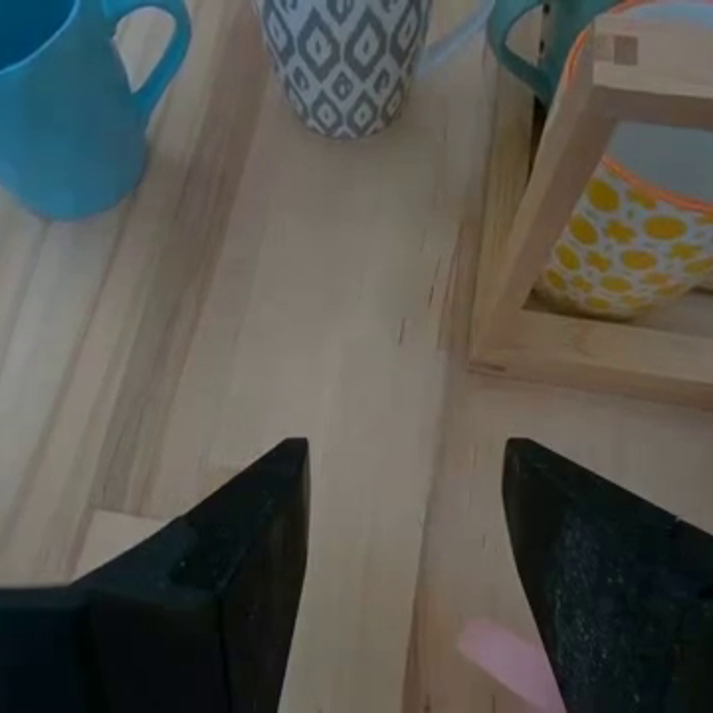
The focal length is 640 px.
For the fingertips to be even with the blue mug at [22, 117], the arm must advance 163mm.
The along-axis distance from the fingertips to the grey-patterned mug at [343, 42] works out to 201mm.
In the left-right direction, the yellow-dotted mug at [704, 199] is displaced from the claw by 93mm to the right.
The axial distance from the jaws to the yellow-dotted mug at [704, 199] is 100mm.
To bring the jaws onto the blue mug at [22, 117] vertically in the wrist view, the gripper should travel 60mm up.
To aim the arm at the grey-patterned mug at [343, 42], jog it 17mm to the left and 90mm up.
